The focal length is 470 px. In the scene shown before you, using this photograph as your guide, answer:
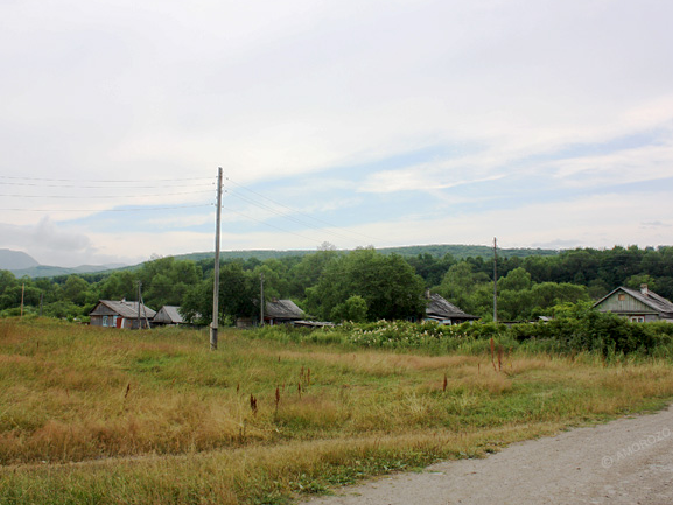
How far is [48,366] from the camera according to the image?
42.6ft

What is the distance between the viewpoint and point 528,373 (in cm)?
1516

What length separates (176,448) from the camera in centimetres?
749

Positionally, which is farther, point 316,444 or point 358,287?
point 358,287

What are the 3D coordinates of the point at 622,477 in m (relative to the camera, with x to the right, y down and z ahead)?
(3.49, 2.76, 5.99)

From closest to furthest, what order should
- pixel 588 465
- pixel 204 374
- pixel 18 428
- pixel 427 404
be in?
pixel 588 465, pixel 18 428, pixel 427 404, pixel 204 374

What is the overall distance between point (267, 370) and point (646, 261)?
81725mm

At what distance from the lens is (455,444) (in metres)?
7.38

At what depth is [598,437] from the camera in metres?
8.11

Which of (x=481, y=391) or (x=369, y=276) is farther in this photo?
(x=369, y=276)

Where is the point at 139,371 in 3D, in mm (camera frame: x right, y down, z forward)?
(-6277, 3798, 14830)

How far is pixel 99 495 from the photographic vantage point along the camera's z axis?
202 inches

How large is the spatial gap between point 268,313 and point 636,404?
201 feet

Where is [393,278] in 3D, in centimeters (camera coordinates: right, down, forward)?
(733, 338, 6186)

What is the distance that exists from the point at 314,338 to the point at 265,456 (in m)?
22.8

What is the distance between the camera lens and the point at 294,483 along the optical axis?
5.65 meters

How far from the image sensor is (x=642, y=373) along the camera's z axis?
14065 millimetres

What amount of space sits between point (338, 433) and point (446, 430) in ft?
6.62

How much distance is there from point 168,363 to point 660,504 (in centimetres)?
1436

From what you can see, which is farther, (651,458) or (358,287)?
(358,287)

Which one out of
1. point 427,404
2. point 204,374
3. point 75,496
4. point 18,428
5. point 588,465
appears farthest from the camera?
point 204,374

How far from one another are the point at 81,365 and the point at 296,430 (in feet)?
27.6

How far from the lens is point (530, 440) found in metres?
7.98
